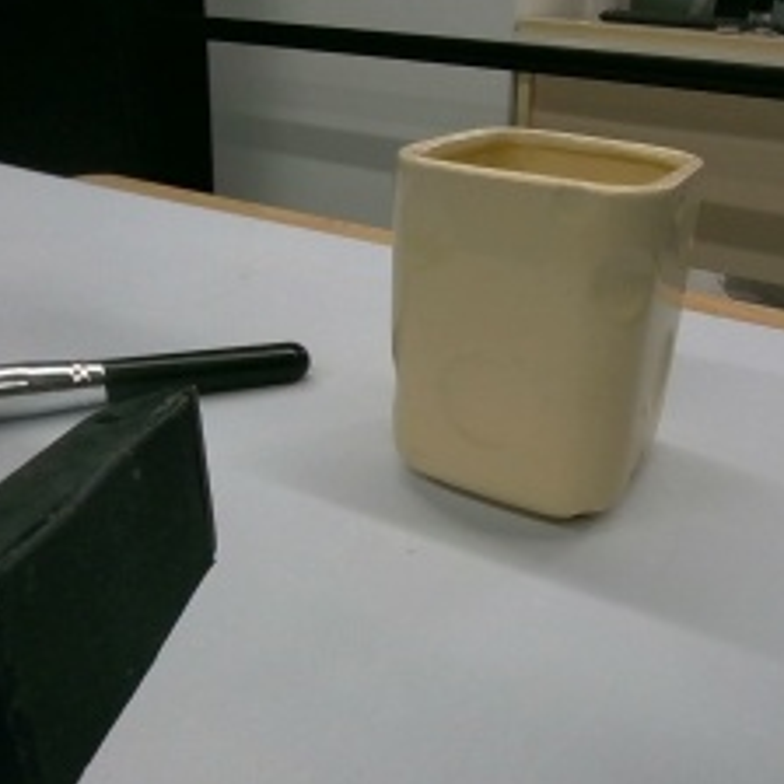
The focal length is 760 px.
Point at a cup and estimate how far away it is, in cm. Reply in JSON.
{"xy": [540, 316], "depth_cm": 21.0}
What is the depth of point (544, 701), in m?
0.181
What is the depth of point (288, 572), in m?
0.216
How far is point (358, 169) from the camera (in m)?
1.707
